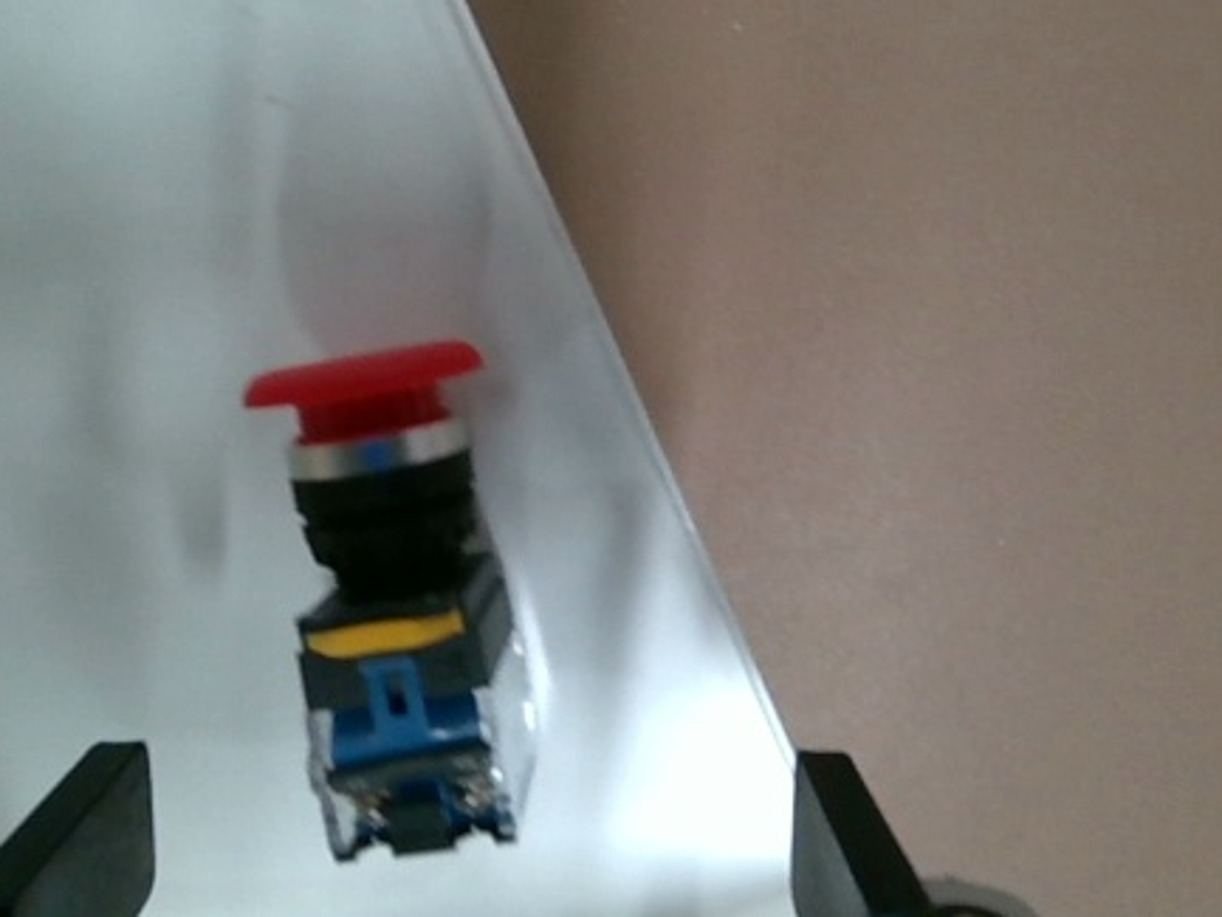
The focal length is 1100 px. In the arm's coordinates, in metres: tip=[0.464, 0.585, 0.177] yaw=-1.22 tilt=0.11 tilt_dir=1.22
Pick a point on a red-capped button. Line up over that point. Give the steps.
Red-capped button: at (357, 396)
Spot straight below the gripper: (486, 766)
Gap right in the image ≈ -0.020 m
Gap up in the image ≈ 0.057 m
Image right, in the arm's axes = (cos(yaw), sin(yaw)) = (cos(-1.22), sin(-1.22)) = (0.344, -0.939)
Image up, in the arm's axes = (-sin(yaw), cos(yaw)) = (0.939, 0.344)
Move = gap right * image right + gap up * image up = -0.020 * (0.344, -0.939) + 0.057 * (0.939, 0.344) = (0.047, 0.038) m
Goal = tip + move = (0.464, 0.585) + (0.047, 0.038) = (0.511, 0.623) m
Length of the move = sqrt(0.047^2 + 0.038^2) = 0.060 m
Lined up to begin with (within 0.02 m)? 0.060 >= 0.02, so no
